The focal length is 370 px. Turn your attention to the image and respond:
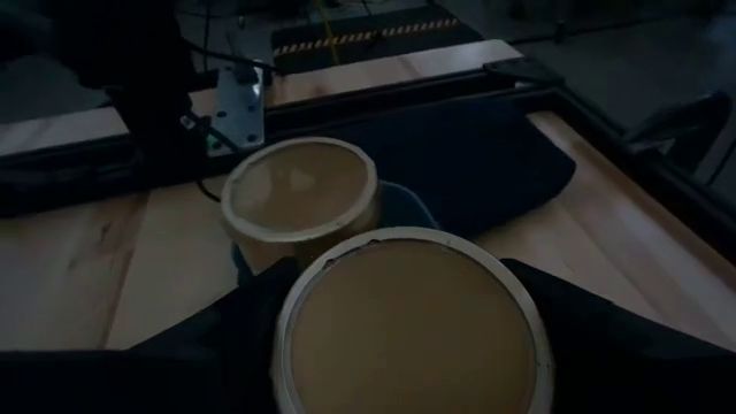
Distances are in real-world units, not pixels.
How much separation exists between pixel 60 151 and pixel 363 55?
89.92 inches

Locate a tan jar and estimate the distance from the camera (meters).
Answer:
(413, 326), 0.082 meters

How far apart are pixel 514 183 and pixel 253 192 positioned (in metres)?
0.189

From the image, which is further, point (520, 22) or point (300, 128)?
point (520, 22)

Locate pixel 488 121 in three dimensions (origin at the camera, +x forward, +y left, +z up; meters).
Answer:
(0.291, -0.090, 0.068)

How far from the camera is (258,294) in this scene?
80 millimetres

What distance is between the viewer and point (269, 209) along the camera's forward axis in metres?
0.143

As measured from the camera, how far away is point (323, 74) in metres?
0.467

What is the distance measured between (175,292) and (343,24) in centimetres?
300.9

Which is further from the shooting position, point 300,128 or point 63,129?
point 63,129

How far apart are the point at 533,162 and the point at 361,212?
18.2 centimetres

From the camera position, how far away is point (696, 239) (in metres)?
0.246

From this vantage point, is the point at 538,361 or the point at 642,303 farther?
the point at 642,303

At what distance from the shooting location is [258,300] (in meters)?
0.078

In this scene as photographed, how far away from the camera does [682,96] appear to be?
6.079 ft

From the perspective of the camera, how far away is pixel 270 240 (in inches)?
4.94

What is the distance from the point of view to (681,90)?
1.888 metres

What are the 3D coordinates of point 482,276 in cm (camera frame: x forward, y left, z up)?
(8.5, -2.5, -1.5)
